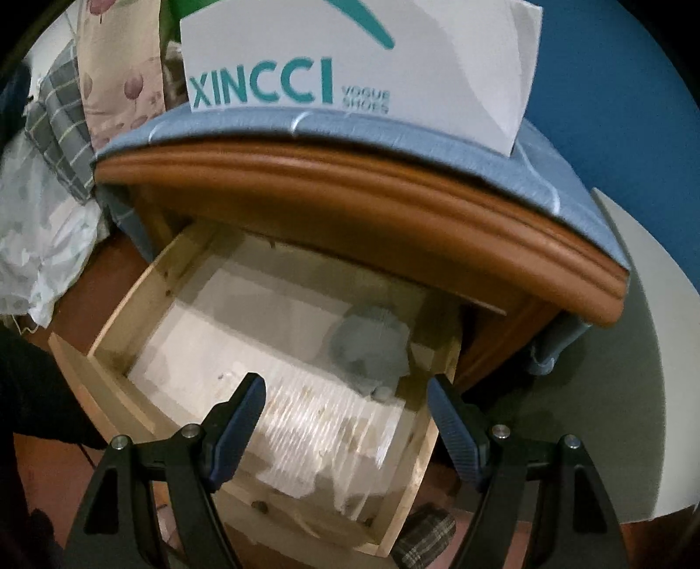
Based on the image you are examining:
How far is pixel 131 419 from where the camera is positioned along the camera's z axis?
0.514 feet

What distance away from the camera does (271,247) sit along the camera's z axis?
1.227 ft

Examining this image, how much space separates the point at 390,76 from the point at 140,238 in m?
0.361

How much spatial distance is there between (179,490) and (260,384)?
0.064m

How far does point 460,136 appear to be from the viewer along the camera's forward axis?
13.1 centimetres

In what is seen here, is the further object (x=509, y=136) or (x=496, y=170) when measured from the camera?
(x=509, y=136)

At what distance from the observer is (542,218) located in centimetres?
9.0

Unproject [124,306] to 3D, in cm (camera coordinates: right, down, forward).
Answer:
(-26.1, 0.5, 24.0)

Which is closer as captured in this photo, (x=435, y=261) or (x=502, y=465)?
(x=502, y=465)

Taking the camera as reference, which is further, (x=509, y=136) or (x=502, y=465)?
(x=509, y=136)

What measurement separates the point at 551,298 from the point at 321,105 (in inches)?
7.25

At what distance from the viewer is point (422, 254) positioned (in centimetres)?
15.2

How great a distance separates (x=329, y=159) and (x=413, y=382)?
0.771 feet

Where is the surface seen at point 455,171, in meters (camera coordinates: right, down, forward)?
(0.046, -0.055, 0.096)

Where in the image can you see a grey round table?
(629,415)

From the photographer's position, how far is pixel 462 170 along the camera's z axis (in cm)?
9.4

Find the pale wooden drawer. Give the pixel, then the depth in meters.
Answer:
[118,323], 0.234 meters

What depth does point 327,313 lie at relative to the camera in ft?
1.044

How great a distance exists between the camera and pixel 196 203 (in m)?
0.195
